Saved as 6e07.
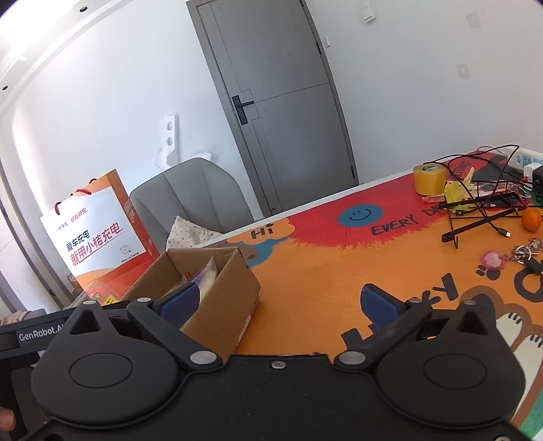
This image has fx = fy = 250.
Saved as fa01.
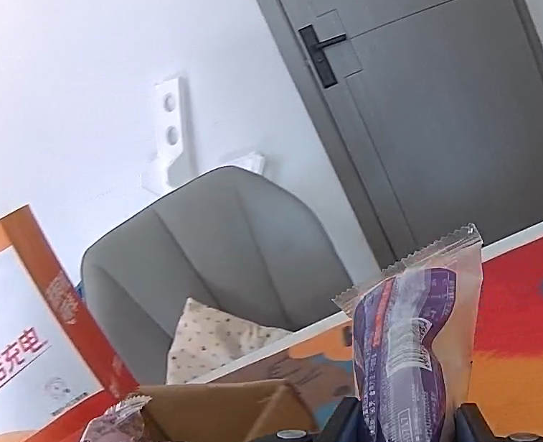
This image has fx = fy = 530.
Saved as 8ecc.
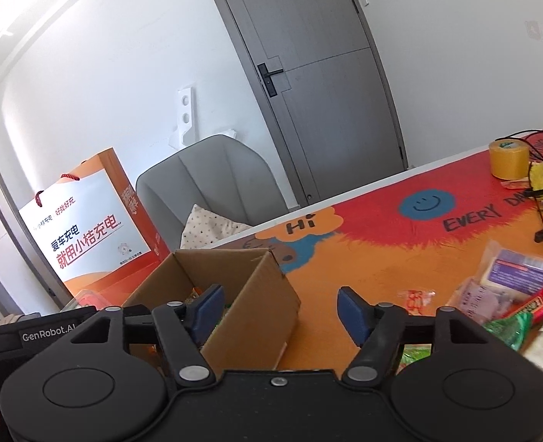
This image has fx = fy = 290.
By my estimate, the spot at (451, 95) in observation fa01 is 71.9 inches from the camera.
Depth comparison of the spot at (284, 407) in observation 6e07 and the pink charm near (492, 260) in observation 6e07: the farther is the pink charm near (492, 260) in observation 6e07.
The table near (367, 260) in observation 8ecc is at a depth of 14.2 inches.
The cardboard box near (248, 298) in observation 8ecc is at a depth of 9.1 inches.
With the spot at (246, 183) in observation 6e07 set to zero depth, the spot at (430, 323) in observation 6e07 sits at -76.7 inches.
